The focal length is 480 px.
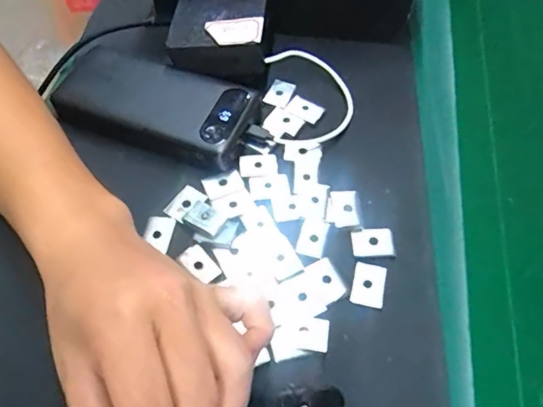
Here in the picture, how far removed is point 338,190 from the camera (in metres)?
0.347

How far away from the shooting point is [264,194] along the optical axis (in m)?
0.349

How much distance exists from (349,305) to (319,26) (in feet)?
0.925

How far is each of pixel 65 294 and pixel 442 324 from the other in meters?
0.221

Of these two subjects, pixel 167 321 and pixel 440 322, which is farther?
pixel 440 322

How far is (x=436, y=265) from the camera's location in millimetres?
319

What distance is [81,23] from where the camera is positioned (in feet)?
3.824

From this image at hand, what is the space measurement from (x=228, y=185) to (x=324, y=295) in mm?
108

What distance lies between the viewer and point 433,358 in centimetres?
28.9

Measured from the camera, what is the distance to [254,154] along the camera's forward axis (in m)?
0.368

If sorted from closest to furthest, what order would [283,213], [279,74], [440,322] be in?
[440,322]
[283,213]
[279,74]

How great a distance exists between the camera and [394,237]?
12.98 inches

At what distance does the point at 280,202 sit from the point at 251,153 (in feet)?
0.163

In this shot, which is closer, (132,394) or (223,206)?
(132,394)

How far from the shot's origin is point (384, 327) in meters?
0.300

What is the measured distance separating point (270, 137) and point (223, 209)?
0.073 metres

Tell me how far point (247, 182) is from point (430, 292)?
0.483 feet

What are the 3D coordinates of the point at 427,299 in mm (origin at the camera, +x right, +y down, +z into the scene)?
(100, 62, 309)

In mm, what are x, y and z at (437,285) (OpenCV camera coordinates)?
(107, 54, 313)

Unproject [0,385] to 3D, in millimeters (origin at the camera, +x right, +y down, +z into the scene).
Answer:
(-167, 112, 287)

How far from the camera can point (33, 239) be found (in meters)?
0.251

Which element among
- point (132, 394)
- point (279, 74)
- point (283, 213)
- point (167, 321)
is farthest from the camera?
point (279, 74)

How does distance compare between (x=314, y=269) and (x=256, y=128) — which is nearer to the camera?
(x=314, y=269)
